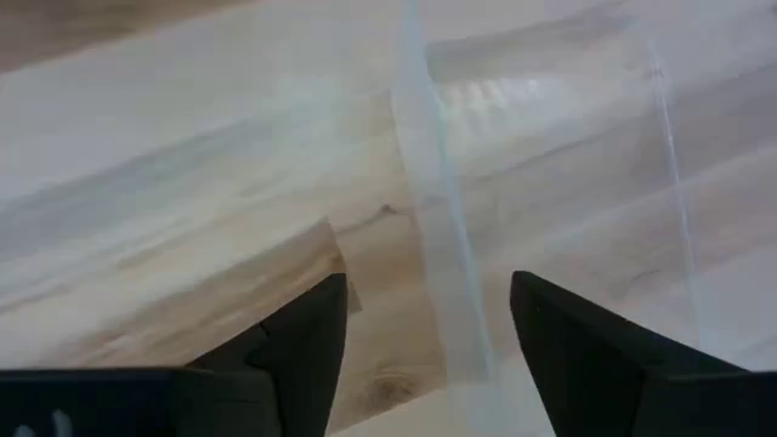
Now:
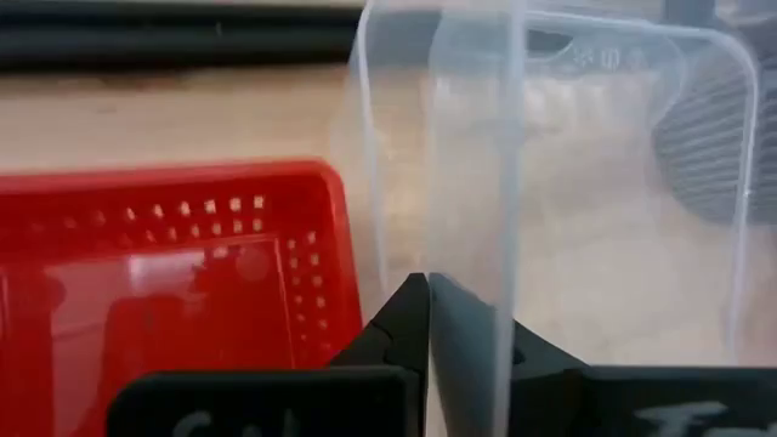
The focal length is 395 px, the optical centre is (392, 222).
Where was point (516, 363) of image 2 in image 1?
on the gripper
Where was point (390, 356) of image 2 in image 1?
on the gripper
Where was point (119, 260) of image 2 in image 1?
out of view
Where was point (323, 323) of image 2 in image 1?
out of view
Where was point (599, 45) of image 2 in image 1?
out of view
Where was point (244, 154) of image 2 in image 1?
out of view
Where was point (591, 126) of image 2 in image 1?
out of view
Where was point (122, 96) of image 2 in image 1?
out of view
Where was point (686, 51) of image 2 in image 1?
out of view
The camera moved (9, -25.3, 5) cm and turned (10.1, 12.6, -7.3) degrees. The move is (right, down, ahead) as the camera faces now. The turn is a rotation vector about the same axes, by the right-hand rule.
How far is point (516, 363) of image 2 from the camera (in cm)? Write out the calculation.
Same point in image 1: it moves with the camera, so can't triangulate
Depth ≈ 5.9 cm
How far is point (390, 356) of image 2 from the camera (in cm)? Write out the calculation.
Same point in image 1: it moves with the camera, so can't triangulate
Depth ≈ 6.2 cm
